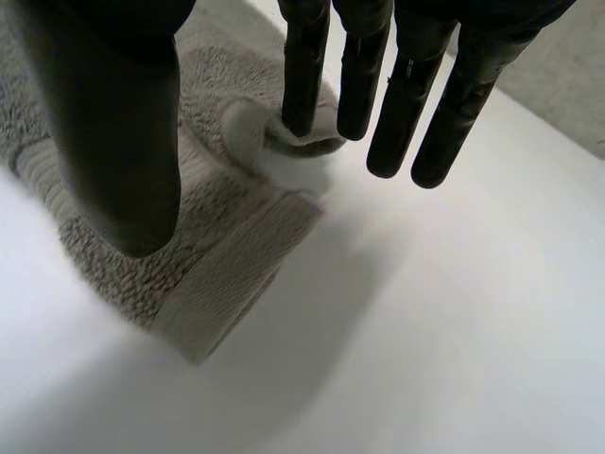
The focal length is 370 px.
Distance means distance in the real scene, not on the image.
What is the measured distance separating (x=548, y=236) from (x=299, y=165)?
0.905 ft

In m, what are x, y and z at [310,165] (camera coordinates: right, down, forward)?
(0.011, -0.055, 0.356)

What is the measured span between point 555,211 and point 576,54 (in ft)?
0.884

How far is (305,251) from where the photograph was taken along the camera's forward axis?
1.011 feet

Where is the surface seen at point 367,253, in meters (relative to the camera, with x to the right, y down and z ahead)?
(0.058, 0.025, 0.319)

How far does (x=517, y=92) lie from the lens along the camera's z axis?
1.904 ft

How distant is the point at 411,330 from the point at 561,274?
190 millimetres

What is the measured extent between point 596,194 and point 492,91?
0.214m

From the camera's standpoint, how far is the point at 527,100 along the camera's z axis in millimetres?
577

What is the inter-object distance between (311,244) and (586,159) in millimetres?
473

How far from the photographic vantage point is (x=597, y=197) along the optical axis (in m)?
0.460

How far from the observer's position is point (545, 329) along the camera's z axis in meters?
0.332

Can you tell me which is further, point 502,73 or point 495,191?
point 502,73

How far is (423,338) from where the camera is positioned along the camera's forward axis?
296mm

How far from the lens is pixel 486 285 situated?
33.7cm

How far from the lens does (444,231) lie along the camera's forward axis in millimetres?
354

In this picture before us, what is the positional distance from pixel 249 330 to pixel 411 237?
16.8 centimetres

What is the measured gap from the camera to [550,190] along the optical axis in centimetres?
43.7

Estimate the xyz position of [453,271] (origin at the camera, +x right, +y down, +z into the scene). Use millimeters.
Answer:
(138, 43, 334)

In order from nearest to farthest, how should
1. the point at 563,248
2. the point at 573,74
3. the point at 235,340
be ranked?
the point at 235,340
the point at 563,248
the point at 573,74

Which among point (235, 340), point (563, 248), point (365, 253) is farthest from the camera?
point (563, 248)

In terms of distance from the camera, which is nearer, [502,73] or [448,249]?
[448,249]

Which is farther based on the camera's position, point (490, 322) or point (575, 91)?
point (575, 91)
